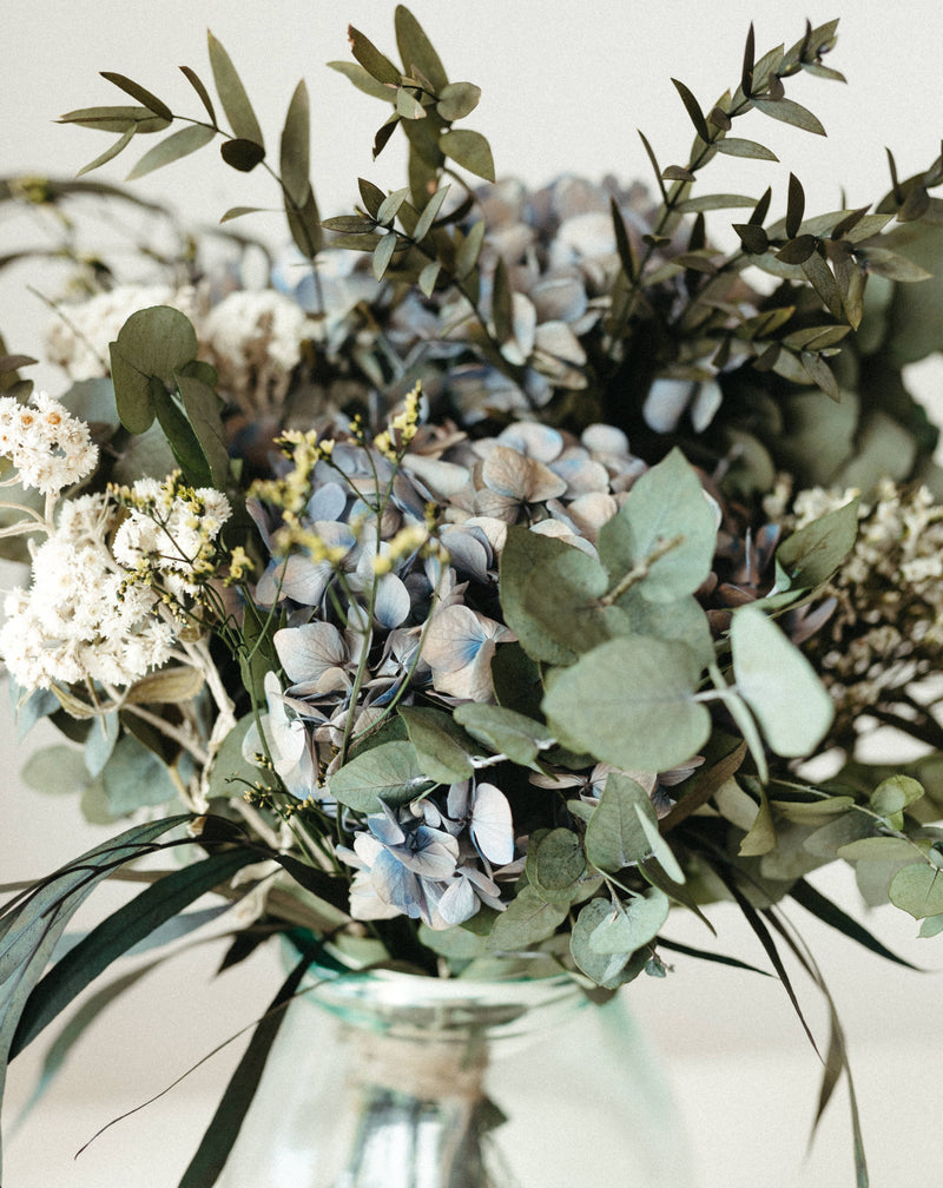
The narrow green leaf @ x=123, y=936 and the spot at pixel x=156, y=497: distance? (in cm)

16.2

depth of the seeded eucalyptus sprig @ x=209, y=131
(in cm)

61.9

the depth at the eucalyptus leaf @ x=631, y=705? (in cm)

45.0

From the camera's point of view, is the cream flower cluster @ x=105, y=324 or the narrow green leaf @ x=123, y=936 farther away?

cream flower cluster

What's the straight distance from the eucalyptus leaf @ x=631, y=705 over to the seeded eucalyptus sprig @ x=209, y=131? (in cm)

31.5

